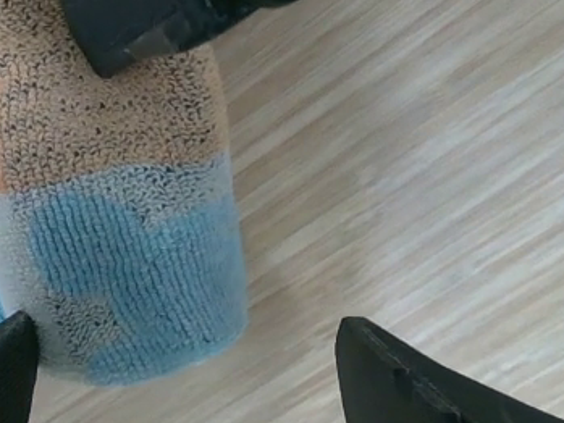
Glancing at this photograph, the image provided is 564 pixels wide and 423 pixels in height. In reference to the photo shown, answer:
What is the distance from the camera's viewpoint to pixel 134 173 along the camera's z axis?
12.5cm

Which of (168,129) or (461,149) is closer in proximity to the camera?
(168,129)

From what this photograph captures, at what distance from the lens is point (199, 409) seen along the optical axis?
19.0cm

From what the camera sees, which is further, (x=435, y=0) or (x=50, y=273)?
(x=435, y=0)

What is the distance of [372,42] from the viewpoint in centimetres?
17.3

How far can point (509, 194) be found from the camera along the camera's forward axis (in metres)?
0.18

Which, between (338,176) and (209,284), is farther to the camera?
(338,176)

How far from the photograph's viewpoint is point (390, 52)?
0.17 m

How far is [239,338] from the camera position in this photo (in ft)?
0.61

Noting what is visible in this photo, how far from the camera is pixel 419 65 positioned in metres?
0.17

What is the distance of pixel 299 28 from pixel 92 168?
0.248 feet

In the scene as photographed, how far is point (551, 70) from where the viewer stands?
6.96 inches

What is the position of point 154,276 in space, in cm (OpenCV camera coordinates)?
(-2.7, 1.4, 13.0)

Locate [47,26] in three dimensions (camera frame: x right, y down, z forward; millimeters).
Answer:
(-45, -35, 119)

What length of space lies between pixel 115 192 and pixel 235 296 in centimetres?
3.8

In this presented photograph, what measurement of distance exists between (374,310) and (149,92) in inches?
3.82

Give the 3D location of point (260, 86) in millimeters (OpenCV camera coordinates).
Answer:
(-6, -33, 174)

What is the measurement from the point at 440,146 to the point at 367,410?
0.266ft

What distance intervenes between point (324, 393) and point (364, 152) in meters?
0.07

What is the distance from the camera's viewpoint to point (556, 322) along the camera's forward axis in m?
0.19
